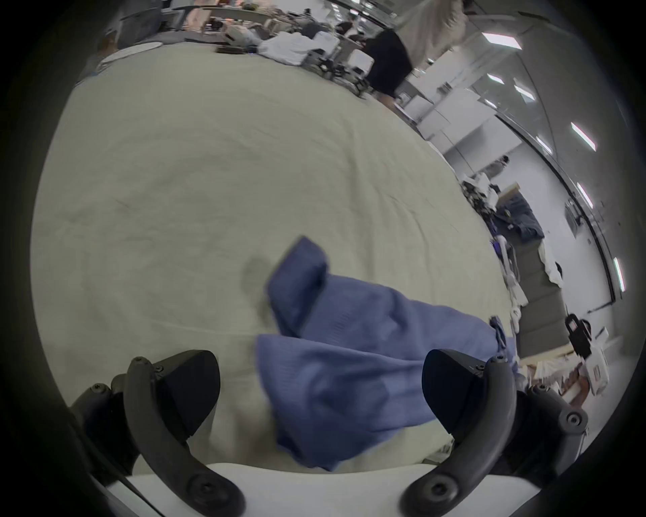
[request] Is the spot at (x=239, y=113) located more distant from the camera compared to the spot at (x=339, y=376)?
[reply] Yes.
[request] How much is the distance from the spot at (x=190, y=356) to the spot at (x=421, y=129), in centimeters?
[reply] 576.4
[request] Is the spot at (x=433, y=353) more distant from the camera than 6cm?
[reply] Yes.
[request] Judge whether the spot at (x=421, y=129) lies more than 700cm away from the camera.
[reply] No.
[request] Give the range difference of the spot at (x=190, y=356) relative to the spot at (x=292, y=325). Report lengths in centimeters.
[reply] -5.2
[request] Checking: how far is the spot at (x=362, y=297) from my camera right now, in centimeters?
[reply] 14.1
